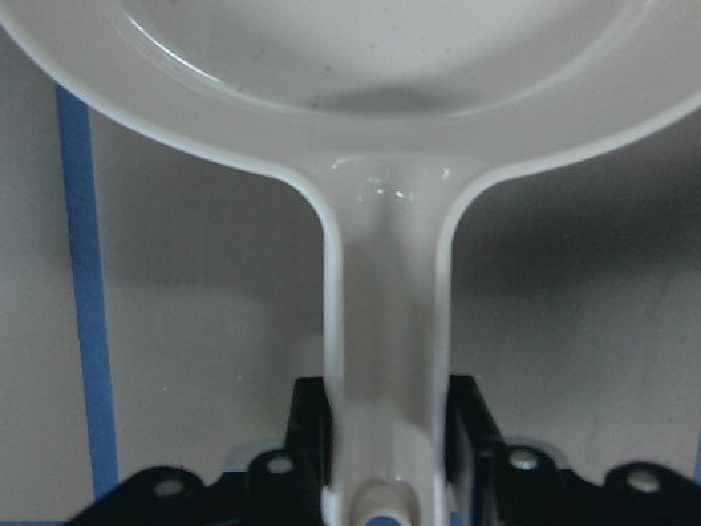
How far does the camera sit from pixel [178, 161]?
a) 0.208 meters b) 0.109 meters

a

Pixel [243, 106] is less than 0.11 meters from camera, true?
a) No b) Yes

a

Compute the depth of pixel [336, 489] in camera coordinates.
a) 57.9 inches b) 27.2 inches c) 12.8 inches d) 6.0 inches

d

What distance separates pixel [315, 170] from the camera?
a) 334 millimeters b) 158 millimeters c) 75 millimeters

b

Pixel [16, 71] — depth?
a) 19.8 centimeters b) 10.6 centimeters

a

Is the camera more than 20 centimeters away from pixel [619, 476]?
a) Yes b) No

b

